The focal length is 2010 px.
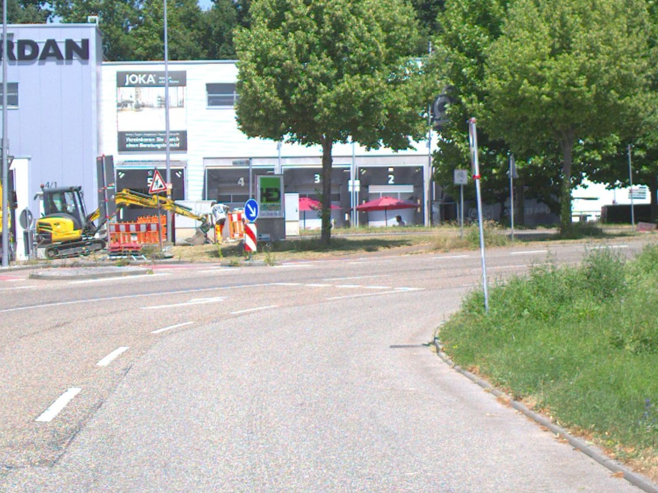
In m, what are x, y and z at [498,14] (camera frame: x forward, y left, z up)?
(74.74, -6.25, 8.53)

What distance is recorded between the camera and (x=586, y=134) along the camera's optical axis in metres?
64.8

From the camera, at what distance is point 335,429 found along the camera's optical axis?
48.9ft

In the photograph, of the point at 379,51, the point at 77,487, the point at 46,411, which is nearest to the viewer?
the point at 77,487

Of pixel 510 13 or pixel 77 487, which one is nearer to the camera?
pixel 77 487

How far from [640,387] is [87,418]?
4.31 m

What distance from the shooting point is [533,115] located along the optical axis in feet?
211

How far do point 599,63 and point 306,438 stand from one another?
4866 centimetres

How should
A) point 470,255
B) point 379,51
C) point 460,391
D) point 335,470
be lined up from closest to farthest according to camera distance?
1. point 335,470
2. point 460,391
3. point 470,255
4. point 379,51

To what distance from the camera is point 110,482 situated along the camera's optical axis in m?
11.7

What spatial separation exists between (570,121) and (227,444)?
51.8 meters

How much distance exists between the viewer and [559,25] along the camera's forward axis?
62443mm

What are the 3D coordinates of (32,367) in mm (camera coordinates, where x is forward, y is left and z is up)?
(20622, 3050, -1242)

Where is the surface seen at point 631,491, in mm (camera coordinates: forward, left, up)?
(11657, -1738, -1401)

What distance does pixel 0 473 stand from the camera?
1206cm

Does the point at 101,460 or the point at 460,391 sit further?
the point at 460,391

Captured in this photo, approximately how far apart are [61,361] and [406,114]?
43.7m

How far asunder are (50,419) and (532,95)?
4919 cm

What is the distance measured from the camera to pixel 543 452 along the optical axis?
13.5 metres

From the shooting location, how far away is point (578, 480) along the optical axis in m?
12.1

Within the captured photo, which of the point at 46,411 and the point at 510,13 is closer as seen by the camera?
the point at 46,411

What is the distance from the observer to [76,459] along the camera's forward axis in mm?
12812

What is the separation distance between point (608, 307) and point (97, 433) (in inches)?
382
